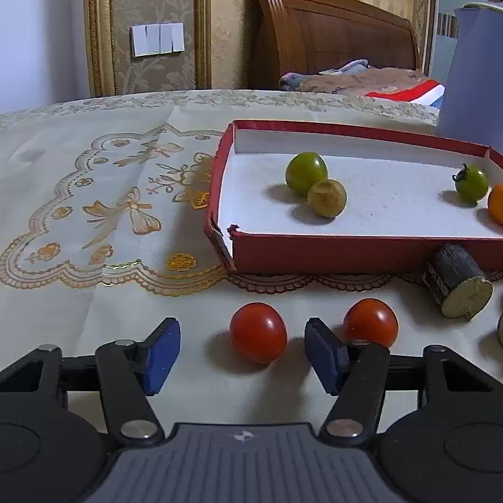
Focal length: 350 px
Q1. closest to cam between the bed headboard located at (312, 30) and the green fruit located at (306, 167)?
A1. The green fruit.

Q2. Verify: width of the small yellow fruit located at (328, 197) > 15mm?
A2. Yes.

